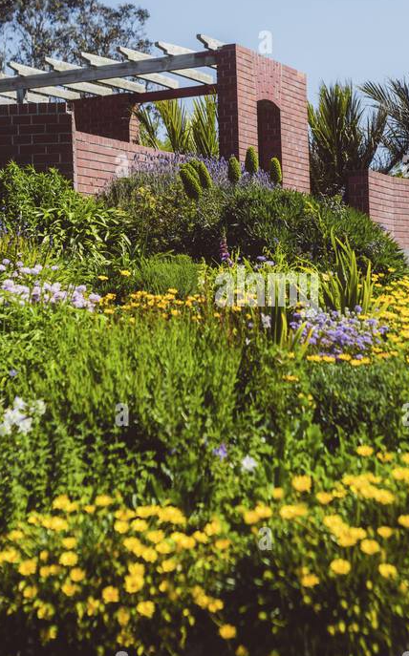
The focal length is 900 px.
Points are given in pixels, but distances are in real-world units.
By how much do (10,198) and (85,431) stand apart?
6178 mm

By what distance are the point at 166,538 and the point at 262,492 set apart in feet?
1.63

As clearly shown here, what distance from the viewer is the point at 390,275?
10.2 meters

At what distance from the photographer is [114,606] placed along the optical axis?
356cm

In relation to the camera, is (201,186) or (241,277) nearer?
(241,277)

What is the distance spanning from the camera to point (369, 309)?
8152 mm

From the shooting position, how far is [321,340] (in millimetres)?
6806

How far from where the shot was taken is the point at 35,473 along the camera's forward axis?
4.36 metres

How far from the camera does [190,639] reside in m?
3.51

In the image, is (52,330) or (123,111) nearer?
(52,330)

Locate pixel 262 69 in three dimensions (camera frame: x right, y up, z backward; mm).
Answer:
(1026, 4567, -15922)

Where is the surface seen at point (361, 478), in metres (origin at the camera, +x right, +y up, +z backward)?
(0.68, -0.65, -3.84)

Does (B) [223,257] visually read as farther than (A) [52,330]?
Yes

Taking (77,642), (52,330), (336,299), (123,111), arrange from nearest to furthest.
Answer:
1. (77,642)
2. (52,330)
3. (336,299)
4. (123,111)

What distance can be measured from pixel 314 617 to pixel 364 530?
0.38m

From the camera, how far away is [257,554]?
141 inches

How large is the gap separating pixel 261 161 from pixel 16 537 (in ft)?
42.5

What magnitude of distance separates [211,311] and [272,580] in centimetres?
373

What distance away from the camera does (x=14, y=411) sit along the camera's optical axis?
5013 millimetres

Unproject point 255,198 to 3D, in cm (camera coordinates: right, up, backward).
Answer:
(64, 162, -1123)

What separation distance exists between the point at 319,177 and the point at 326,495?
17442 millimetres

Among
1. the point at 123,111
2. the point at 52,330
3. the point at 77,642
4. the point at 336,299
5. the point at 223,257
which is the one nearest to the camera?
the point at 77,642

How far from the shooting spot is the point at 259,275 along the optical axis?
8450 millimetres
